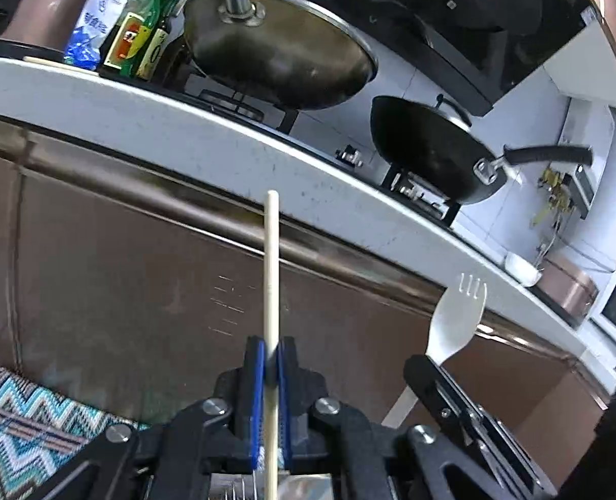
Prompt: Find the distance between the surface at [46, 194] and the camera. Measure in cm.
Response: 17.6 cm from the camera.

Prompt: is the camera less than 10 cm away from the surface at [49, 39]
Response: No

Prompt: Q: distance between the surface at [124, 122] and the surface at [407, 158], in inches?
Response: ~18.9 in

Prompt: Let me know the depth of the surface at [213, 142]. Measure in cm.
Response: It's 19.1 cm away.

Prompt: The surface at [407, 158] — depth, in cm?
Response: About 53.4 cm from the camera.

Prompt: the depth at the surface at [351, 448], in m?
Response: About 0.063 m from the camera.

